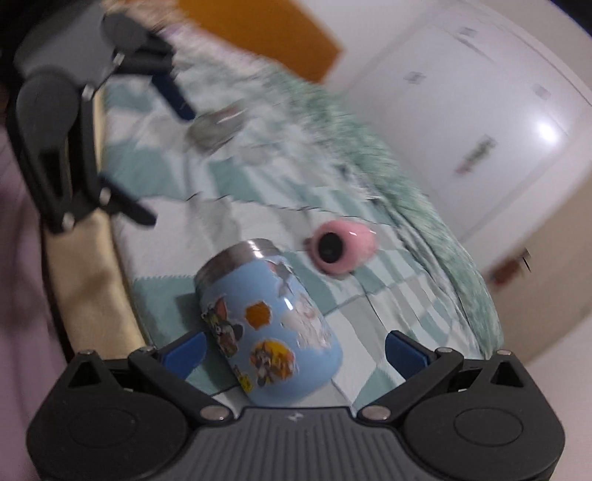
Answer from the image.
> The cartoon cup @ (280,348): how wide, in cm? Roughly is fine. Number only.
7
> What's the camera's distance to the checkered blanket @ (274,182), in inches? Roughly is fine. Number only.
19
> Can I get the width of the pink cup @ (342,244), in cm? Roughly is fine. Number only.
8
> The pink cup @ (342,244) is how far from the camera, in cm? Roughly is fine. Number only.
39
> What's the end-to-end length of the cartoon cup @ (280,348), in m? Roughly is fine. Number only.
0.11
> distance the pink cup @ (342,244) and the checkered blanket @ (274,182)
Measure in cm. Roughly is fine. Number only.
19
